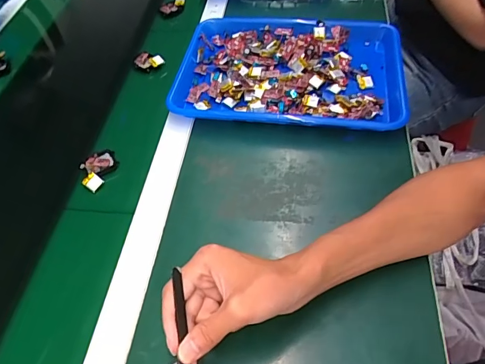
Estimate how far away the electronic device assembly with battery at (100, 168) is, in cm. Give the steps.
Edge pixels: (113, 151), (82, 185)
Real size ≈ 6.1 cm
Size in pixels = sqrt((113 - 82)^2 + (185 - 151)^2) = 46 px
Focal length ≈ 410 px
Depth = focal length * real size / size in pixels = 410 * 6.1 / 46 = 54.4 cm
